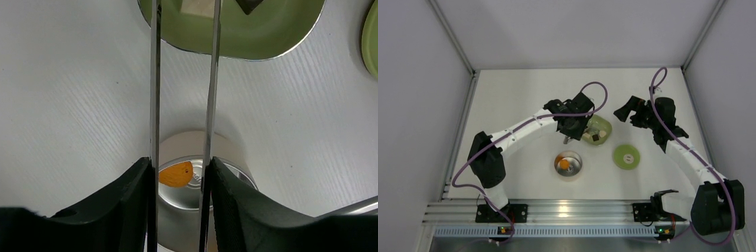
distance from camera to the pale green dish at x=275, y=28: 8.9 inches.
the lid at x=377, y=42 lateral displacement relative to the gripper: Right: 6.9 inches.
gripper lateral delta to the pale green dish at x=275, y=28: Right: 3.2 inches.
depth to the lid at x=377, y=42: 9.1 inches.
gripper approach distance the lunch box at x=177, y=203: 2.1 inches.
